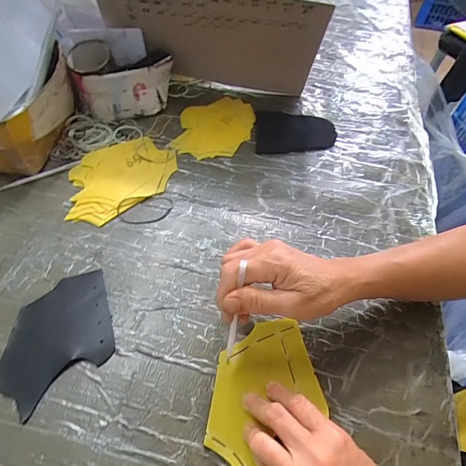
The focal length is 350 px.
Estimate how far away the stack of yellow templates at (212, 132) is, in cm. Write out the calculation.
Endpoints: (180, 121), (255, 121)
Physical size ≈ 11.9 cm
Size in pixels = 255 − 180 = 75 px
Distance from the camera = focal length × physical size ÷ size in pixels = 350 × 11.9 ÷ 75 = 55.5 cm
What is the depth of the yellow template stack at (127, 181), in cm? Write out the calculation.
Endpoints: (64, 218), (176, 156)
Physical size ≈ 17.6 cm
Size in pixels = √((176 − 64)² + (218 − 156)²) = 128 px
Distance from the camera = focal length × physical size ÷ size in pixels = 350 × 17.6 ÷ 128 = 48.1 cm
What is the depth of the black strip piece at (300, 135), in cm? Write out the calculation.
Endpoints: (255, 133), (337, 133)
Physical size ≈ 12.9 cm
Size in pixels = 337 − 255 = 82 px
Distance from the camera = focal length × physical size ÷ size in pixels = 350 × 12.9 ÷ 82 = 55.1 cm
